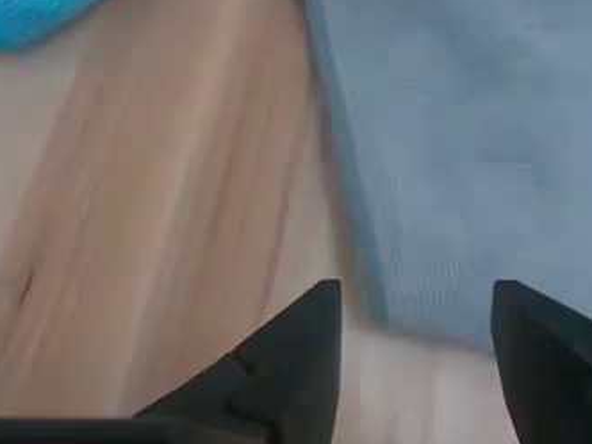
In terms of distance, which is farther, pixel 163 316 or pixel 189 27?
pixel 189 27

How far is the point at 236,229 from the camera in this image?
0.184 meters

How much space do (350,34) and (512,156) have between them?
0.069m

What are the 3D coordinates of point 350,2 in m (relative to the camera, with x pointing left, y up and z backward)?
(-0.019, 0.077, -0.199)

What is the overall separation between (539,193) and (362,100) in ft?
0.213

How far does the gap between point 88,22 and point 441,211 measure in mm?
136

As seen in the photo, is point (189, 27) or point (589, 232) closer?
point (589, 232)

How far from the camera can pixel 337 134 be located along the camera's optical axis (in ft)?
0.618

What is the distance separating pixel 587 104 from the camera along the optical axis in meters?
0.187

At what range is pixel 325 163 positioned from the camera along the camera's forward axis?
19.4 centimetres

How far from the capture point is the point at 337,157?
0.624 feet

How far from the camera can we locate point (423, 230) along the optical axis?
0.565 feet

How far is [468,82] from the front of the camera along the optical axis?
0.619 ft

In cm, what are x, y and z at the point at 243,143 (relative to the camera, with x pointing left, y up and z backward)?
(1.7, 2.6, -19.4)

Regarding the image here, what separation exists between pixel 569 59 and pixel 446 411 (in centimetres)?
12.5

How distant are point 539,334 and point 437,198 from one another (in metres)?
0.100

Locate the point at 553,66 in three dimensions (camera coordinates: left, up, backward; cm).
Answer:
(-8.9, 5.4, -18.9)

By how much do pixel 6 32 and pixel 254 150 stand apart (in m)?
0.084

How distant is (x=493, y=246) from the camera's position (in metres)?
0.173

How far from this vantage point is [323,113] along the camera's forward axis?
201 mm

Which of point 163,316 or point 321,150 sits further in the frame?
point 321,150
